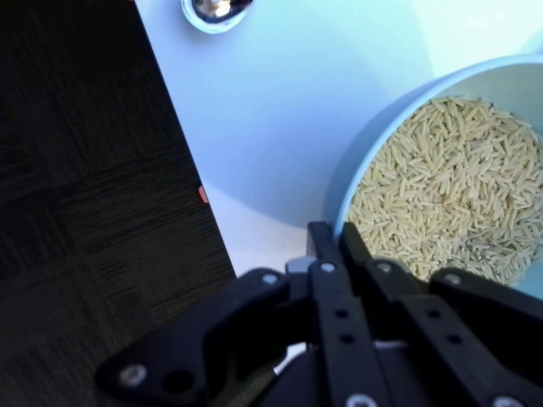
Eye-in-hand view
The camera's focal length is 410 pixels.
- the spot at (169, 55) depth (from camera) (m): 0.216
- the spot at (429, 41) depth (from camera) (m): 0.250
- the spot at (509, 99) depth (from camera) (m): 0.202
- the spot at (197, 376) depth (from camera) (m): 0.085
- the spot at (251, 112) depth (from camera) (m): 0.235
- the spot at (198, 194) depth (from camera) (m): 0.880
